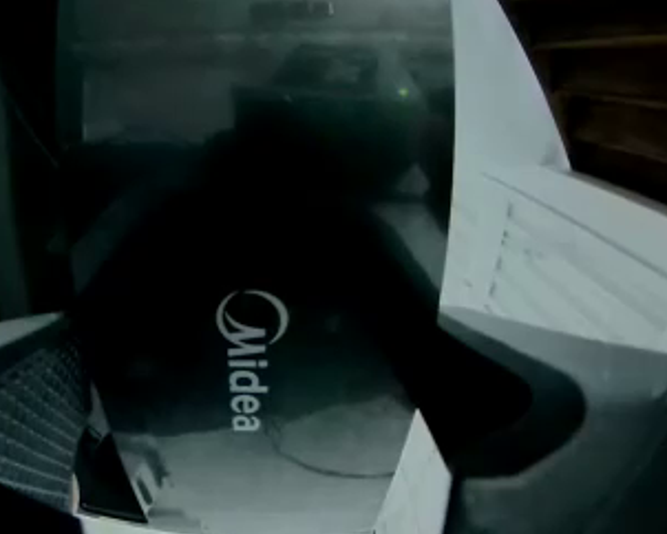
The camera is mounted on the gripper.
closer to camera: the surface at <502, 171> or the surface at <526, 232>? the surface at <502, 171>
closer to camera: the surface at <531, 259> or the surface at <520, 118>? the surface at <520, 118>
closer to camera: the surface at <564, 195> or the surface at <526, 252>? the surface at <564, 195>
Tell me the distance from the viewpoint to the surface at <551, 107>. around 1.62 m
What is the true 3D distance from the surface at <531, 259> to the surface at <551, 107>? around 1.27 m
